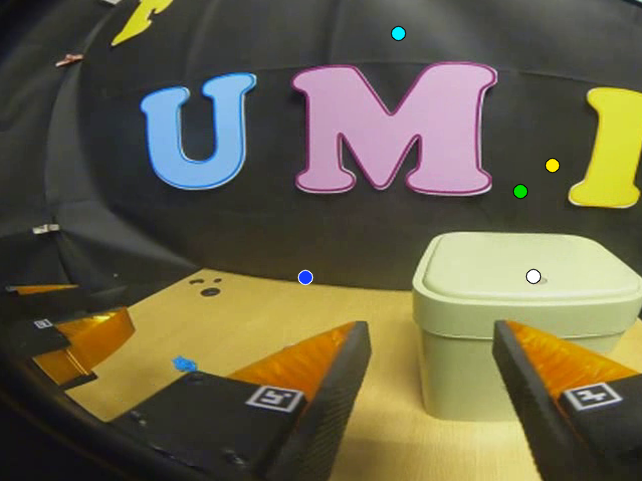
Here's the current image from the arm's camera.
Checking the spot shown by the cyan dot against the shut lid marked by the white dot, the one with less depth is the shut lid marked by the white dot.
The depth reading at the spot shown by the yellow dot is 44.6 cm.
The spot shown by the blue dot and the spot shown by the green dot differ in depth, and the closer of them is the spot shown by the green dot.
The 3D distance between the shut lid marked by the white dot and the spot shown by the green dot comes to 35.4 cm.
